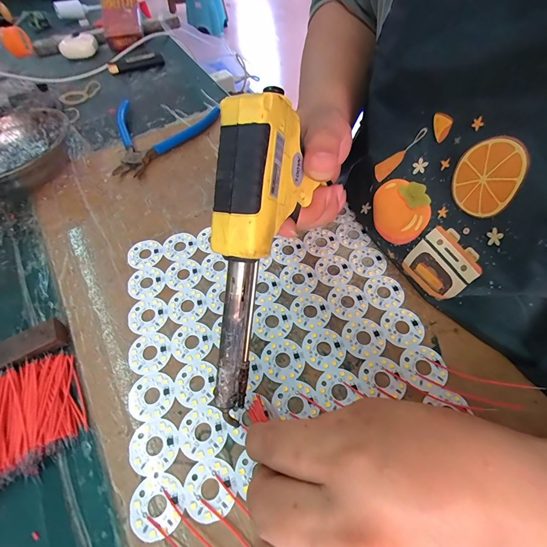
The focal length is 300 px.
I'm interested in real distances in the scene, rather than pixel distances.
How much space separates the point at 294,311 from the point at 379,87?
18.4cm

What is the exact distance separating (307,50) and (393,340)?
0.33m

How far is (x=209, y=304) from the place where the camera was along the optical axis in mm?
242

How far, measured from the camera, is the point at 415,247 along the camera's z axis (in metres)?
0.22

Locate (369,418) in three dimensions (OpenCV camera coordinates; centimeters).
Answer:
(4.1, 6.2, 13.0)

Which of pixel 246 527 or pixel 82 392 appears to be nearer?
pixel 246 527

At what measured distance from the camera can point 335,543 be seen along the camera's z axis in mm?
107

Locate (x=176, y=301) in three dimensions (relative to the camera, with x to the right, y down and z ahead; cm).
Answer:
(-7.8, 2.2, 24.4)

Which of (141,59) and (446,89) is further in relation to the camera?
(141,59)

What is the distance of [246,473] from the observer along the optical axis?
0.18m

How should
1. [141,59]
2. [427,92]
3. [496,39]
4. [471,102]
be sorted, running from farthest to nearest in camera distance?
[141,59], [427,92], [471,102], [496,39]

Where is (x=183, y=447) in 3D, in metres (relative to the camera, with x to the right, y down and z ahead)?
(-0.056, 0.108, 0.189)

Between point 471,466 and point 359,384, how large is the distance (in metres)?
0.09

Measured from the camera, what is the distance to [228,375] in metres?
0.17

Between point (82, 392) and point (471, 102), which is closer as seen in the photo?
point (471, 102)

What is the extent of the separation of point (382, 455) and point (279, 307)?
0.14 metres

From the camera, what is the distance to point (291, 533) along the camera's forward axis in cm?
11.7

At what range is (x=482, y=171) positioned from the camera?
17.8 cm

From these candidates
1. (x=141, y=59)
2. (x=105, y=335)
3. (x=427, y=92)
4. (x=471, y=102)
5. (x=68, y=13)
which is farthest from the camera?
(x=68, y=13)

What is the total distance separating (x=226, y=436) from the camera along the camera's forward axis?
19.2cm

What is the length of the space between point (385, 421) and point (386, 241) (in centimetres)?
15.1

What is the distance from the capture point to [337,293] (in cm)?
24.3

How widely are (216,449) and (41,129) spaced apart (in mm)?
390
